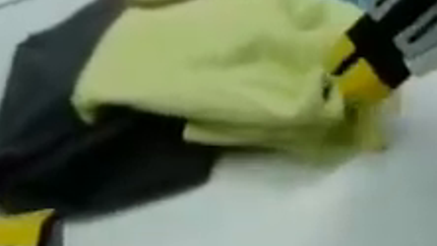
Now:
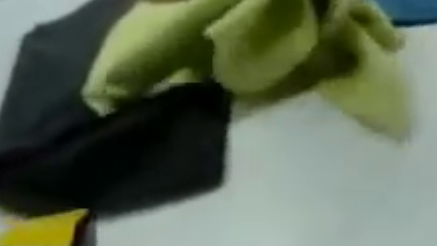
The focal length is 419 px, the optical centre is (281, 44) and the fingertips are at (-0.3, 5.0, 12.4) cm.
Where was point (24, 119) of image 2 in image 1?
[16, 126]
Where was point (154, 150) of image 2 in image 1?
[144, 152]
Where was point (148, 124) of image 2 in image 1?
[138, 128]
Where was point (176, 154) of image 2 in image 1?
[166, 154]
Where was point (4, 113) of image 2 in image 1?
[0, 120]
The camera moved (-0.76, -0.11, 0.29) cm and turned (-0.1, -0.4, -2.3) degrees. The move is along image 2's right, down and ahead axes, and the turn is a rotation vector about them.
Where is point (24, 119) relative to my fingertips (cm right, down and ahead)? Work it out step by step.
Same point in image 1: (16, 126)
Lens distortion: too large to triangulate
Estimated depth ≈ 24.2 cm
Right of the camera ≈ -17.5 cm
Down from the camera ≈ 5.1 cm
Offset = (right, down, depth) - fingertips = (-17.5, 5.1, 24.2) - (-0.3, 5.0, 12.4) = (-17.2, 0.1, 11.8) cm
Between the fingers? no
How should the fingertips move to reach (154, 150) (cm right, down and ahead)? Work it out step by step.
Same point in image 1: (144, 152)
Lens distortion: too large to triangulate
Estimated depth ≈ 24.4 cm
Right of the camera ≈ -7.9 cm
Down from the camera ≈ 6.5 cm
Offset = (right, down, depth) - fingertips = (-7.9, 6.5, 24.4) - (-0.3, 5.0, 12.4) = (-7.6, 1.5, 12.0) cm
Between the fingers? no
